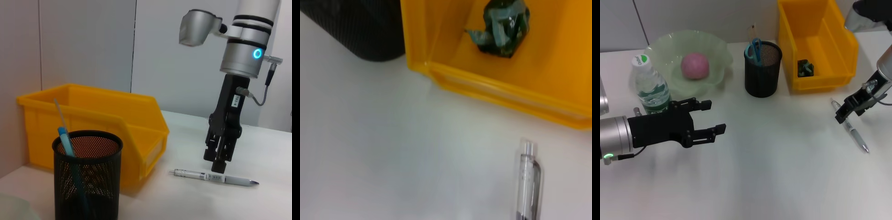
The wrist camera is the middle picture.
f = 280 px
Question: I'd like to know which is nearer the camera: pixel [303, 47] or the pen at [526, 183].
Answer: the pen at [526, 183]

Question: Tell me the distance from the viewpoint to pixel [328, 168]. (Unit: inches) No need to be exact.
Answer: 9 inches

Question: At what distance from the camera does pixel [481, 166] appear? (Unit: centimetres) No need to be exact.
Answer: 22 centimetres

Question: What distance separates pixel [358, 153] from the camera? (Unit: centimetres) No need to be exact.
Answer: 24 centimetres

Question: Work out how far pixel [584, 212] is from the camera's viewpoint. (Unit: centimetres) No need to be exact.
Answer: 21 centimetres

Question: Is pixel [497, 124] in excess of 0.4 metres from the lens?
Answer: nope

